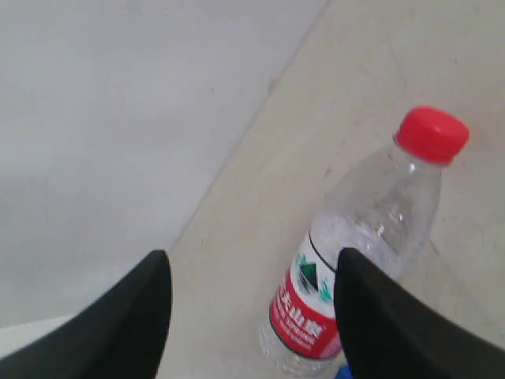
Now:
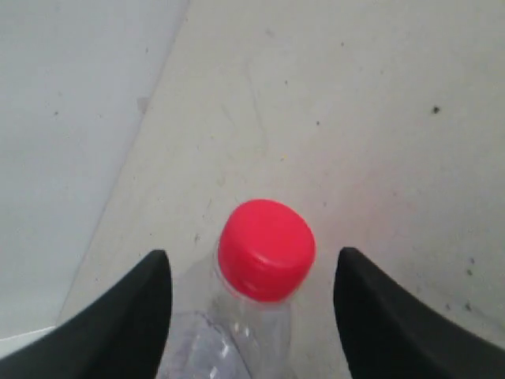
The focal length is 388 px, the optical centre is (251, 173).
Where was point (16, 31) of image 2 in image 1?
[210, 19]
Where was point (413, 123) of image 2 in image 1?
out of view
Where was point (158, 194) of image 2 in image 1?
[284, 150]
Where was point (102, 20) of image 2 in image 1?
[264, 13]
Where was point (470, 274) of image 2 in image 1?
out of view
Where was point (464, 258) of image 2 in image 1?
out of view
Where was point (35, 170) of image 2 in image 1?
[180, 137]
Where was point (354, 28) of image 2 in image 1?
out of view
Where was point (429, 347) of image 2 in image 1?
on the gripper
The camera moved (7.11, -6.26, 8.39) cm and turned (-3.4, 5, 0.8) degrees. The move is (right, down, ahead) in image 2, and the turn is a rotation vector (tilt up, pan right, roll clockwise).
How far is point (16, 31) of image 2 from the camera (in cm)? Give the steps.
Same point in image 1: (210, 19)
Lens distortion: small
Corrected for the turn = (210, 19) rotated by (3.4, -5, -0.8) degrees = (171, -10)
Shift in x = 171 - 16 = 155 px
Pixels from centre = 171 - 251 = -80 px
Depth = (focal length * move right - pixels from centre * move ahead) / shift = (388 * 7.11 - (-80) * 8.39) / 155 = (2758.68 - (-671.2)) / 155 = 3429.88 / 155 = 22.1 cm
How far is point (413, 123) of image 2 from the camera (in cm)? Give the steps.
Same point in image 1: out of view, so can't triangulate
Depth by eye ≈ 11.8 cm
